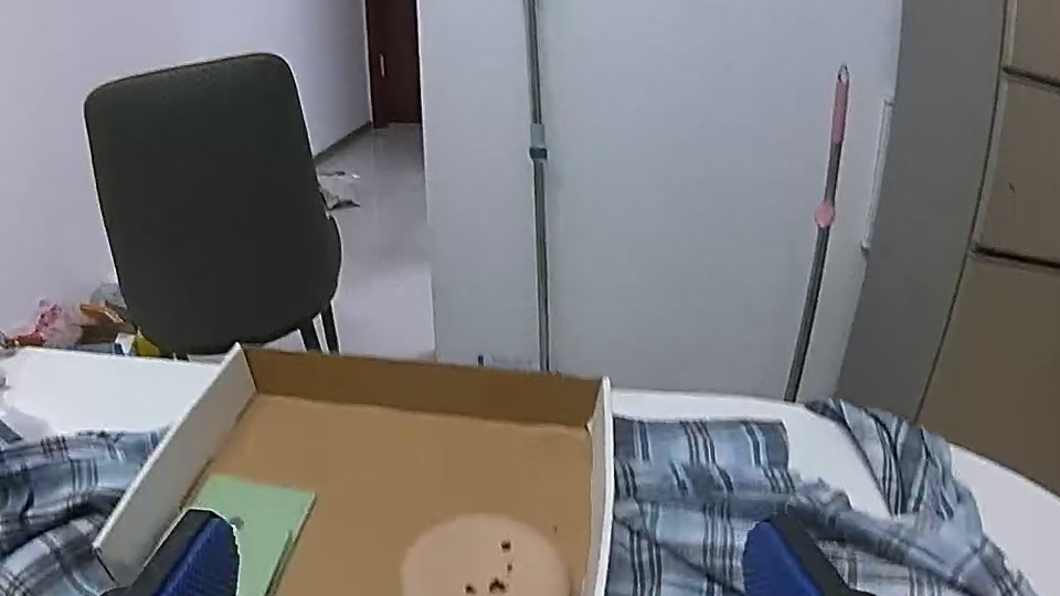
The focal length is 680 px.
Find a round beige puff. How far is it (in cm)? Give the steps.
Pixel: (484, 577)
Opposite edges: (402, 568), (570, 587)
Span in the image = √((570 − 402)² + (587 − 568)²) = 169 px
Real span ≈ 8.0 cm
Distance = focal length × real span / span in the image = 680 × 8.0 / 169 = 32.2 cm
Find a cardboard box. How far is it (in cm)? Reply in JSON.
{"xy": [398, 448], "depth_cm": 40.2}
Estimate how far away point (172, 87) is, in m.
0.890
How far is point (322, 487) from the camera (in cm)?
37.5
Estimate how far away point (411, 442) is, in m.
0.405
